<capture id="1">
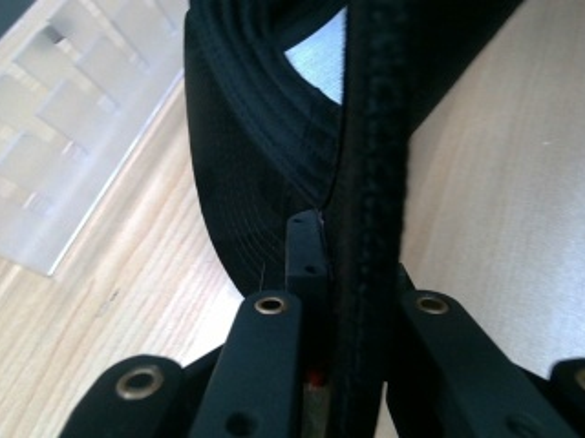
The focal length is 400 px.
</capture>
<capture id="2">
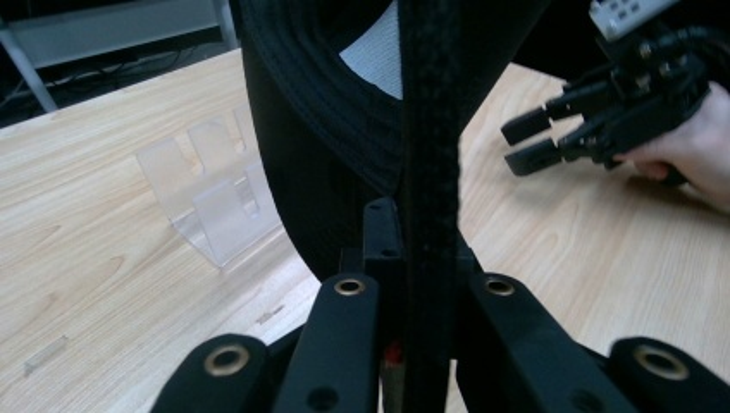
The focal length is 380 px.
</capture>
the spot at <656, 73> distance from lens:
30.9 cm
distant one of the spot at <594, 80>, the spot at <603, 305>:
The spot at <594, 80>
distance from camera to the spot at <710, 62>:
30.5 cm
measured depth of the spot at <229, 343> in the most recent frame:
6.1 cm
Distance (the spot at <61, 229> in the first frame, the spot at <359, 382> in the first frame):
26.4 cm
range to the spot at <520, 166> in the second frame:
40.2 cm
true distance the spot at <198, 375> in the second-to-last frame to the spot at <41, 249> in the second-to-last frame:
23.7 cm
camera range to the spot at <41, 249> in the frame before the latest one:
25.2 cm
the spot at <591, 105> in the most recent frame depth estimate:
36.4 cm
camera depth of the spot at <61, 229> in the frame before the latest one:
26.7 cm
